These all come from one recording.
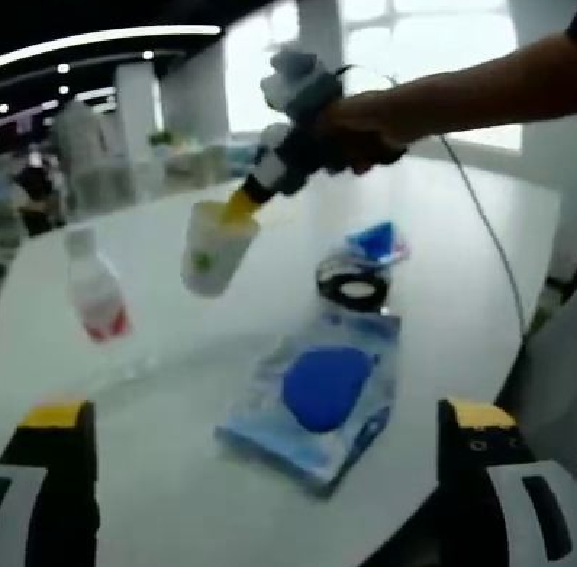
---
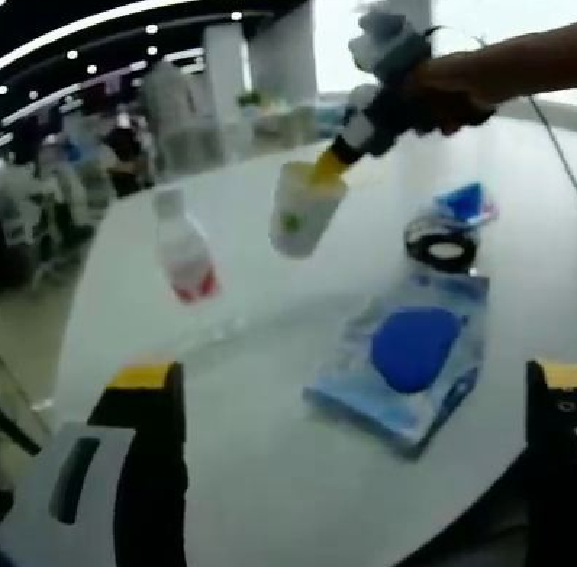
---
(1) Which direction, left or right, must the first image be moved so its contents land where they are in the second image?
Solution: right
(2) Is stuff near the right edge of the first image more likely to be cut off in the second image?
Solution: yes
